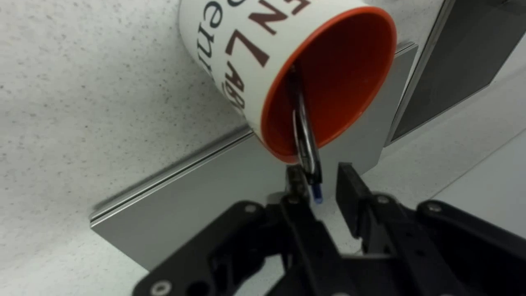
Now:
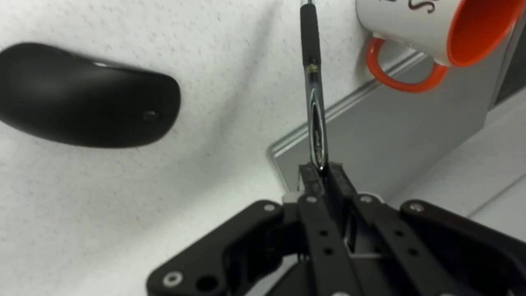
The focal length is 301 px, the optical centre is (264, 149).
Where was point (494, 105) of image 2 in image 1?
[389, 142]
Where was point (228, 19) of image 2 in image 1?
out of view
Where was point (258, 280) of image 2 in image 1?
on the gripper
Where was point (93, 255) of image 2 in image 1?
out of view
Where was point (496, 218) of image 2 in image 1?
hidden
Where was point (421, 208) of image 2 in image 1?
on the gripper
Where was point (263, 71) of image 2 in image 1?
[51, 124]
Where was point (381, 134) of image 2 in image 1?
[256, 182]
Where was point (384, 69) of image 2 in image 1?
hidden
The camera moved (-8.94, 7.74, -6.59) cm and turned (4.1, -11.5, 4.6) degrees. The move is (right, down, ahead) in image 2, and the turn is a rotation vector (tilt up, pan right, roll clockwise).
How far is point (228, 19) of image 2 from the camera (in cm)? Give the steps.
In image 1: out of view, so can't triangulate
Depth ≈ 23.2 cm
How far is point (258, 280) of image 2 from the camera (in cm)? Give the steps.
In image 1: it moves with the camera, so can't triangulate
Depth ≈ 11.6 cm
